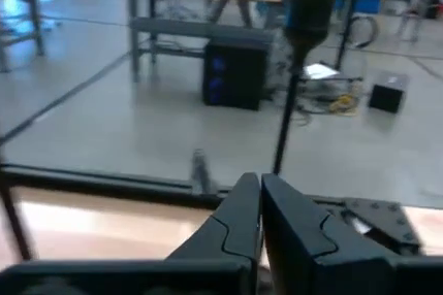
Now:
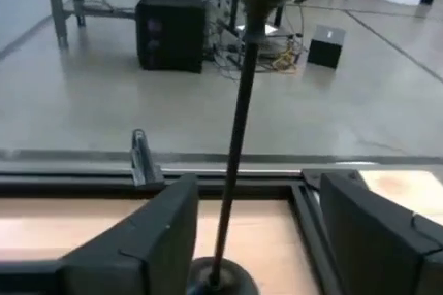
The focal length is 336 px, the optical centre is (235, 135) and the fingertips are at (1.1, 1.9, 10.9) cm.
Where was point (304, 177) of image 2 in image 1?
[345, 204]
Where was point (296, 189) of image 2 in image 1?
[337, 214]
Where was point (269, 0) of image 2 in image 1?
[309, 45]
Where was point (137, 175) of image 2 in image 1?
[196, 187]
